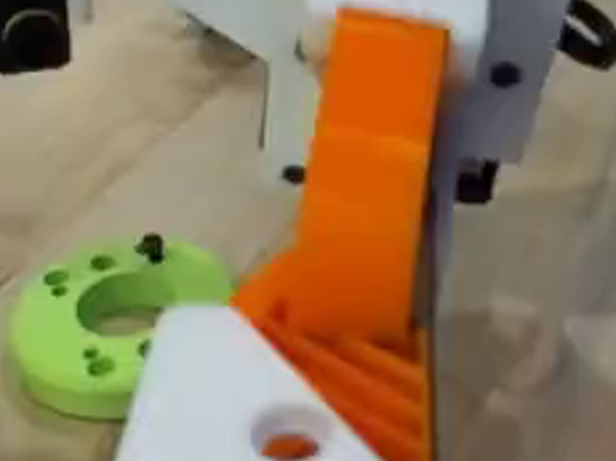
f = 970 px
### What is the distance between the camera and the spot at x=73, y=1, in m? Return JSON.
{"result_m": 0.317}

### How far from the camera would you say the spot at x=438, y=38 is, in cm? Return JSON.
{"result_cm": 16.0}

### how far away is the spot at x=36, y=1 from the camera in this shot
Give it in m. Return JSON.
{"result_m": 0.312}

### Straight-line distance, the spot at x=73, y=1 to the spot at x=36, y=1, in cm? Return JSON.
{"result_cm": 1.1}

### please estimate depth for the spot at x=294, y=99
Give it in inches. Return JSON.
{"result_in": 9.9}

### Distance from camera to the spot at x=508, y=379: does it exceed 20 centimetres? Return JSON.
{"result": true}

